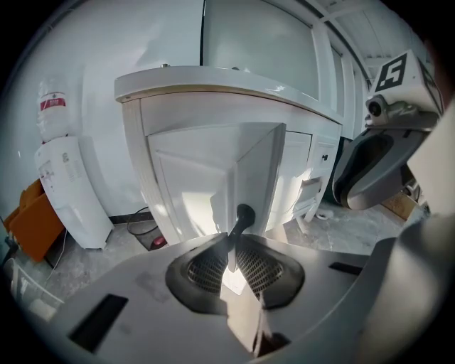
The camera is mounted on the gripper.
[request] How far off is the sink counter located at x=227, y=82 from whoever took this picture (centimeters)?
[reply] approx. 18.9 cm
[request] distance camera the spot at x=137, y=197
In centimeters, please.
[reply] approx. 69.4 cm
[request] Camera-to-spot at x=142, y=221 range (centimeters)?
[reply] approx. 77.4 cm
[request] How far apart are the spot at x=137, y=197 and the sink counter located at x=227, y=82 in real space, point to point (centimeters)?
[reply] approx. 94.4 cm
[request] What's the distance from my viewpoint to the spot at x=150, y=195 (centimeters)?
[reply] approx. 26.7 cm
[request] Taking the spot at x=314, y=151 as the reference, how far behind it is the spot at x=290, y=211 in depth (centimeters)?
[reply] approx. 15.0 cm
[request] Which object, the spot at x=142, y=147 or the spot at x=285, y=184, has more distance to the camera?
[reply] the spot at x=285, y=184
